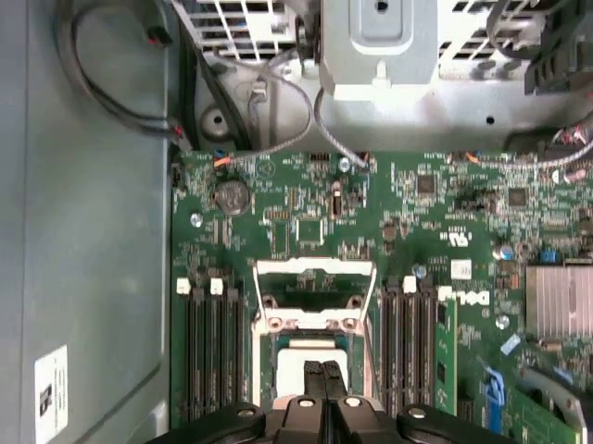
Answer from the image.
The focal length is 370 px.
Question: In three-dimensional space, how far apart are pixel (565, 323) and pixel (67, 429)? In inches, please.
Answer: Roughly 10.4in in a straight line.

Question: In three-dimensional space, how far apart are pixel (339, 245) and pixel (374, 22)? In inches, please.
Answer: Roughly 5.0in in a straight line.

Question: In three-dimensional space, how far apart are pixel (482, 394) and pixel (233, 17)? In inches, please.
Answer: Roughly 10.6in in a straight line.

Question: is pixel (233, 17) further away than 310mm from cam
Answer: no

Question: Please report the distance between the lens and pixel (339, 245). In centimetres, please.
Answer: Pixel (339, 245) sits about 23.4cm away.

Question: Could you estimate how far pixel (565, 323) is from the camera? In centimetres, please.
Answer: About 22.1cm from the camera.

